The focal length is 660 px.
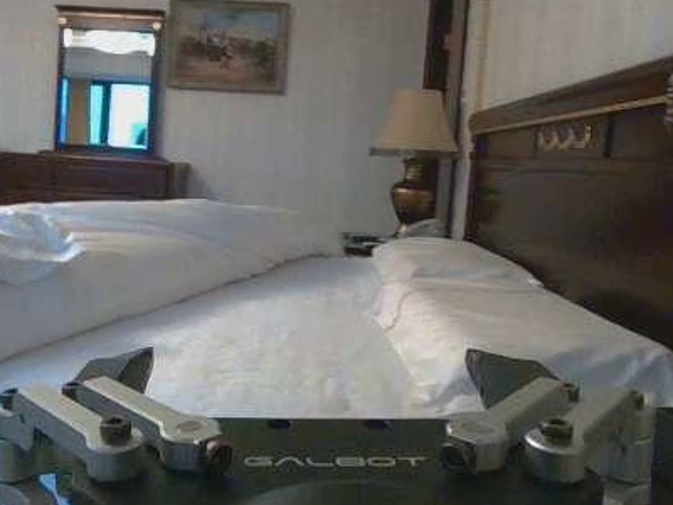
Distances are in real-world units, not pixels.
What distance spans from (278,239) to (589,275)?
3.132 ft

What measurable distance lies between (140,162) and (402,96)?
1.70m

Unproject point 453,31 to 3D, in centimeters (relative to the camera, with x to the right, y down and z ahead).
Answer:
(59.0, -112.8, 334.8)

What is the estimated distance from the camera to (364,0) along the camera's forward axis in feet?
14.07

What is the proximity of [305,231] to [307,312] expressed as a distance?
0.71 meters

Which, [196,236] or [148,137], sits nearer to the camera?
[196,236]

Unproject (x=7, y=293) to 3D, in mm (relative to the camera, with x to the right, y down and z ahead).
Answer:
(-574, 72, 1113)

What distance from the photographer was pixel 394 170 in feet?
14.54

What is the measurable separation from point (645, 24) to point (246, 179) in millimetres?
3210

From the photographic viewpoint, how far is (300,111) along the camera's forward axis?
171.74 inches

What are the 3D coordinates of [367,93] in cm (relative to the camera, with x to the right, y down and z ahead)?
(20.2, -106.1, 436.9)

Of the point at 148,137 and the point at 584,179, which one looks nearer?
the point at 584,179

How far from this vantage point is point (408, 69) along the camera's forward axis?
4.36 m

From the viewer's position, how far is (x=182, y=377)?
3.569 ft

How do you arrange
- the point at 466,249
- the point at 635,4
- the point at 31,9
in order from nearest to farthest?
the point at 635,4 < the point at 466,249 < the point at 31,9

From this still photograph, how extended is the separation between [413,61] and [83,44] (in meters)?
2.20

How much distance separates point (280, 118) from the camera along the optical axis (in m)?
4.36

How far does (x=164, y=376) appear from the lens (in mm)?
1088

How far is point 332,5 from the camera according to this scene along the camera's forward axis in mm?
4282

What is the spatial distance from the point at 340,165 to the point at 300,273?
235.9 centimetres

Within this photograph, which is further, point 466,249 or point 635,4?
point 466,249

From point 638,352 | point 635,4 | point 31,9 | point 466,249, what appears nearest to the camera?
point 638,352

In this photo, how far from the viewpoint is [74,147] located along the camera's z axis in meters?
4.29
